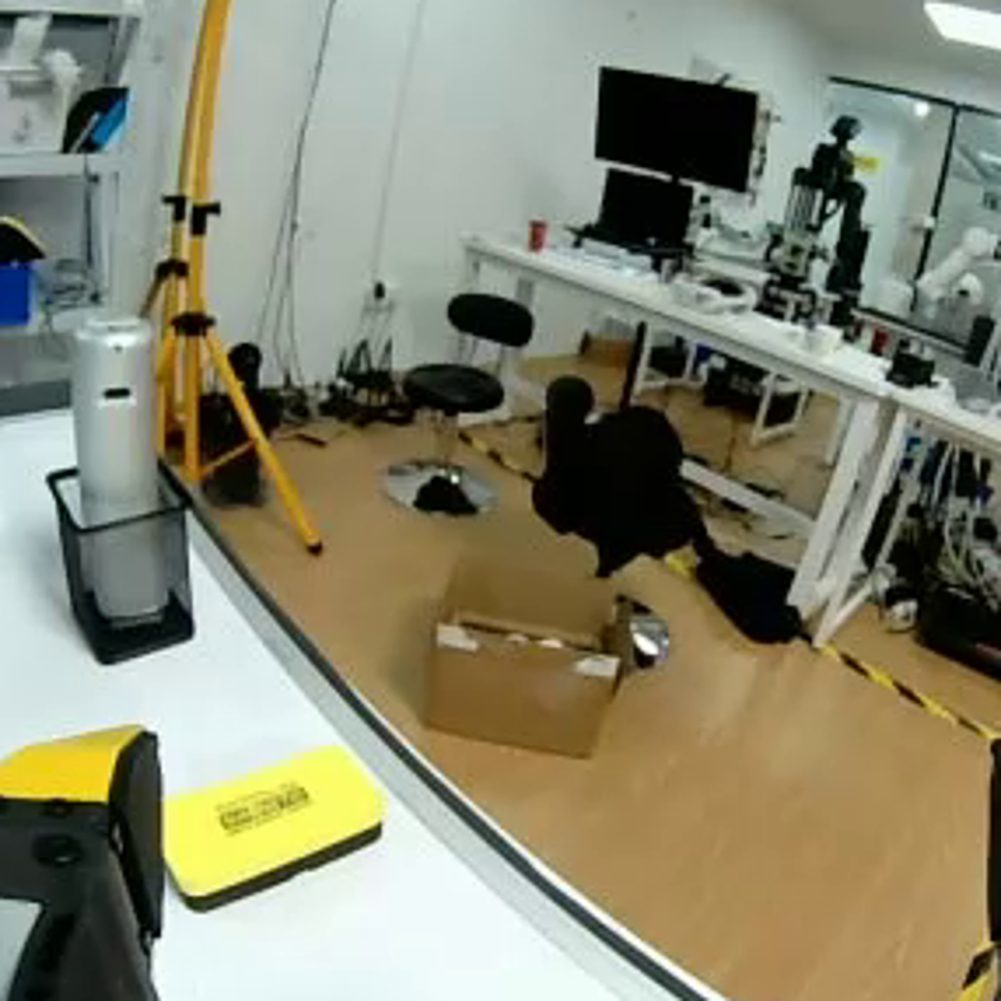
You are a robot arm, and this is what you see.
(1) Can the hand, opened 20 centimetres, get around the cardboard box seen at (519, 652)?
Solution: No
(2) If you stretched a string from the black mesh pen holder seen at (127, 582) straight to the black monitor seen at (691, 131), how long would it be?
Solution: 235.6 centimetres
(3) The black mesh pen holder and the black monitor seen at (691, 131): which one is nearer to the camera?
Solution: The black mesh pen holder
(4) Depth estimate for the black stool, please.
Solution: 226.8 centimetres
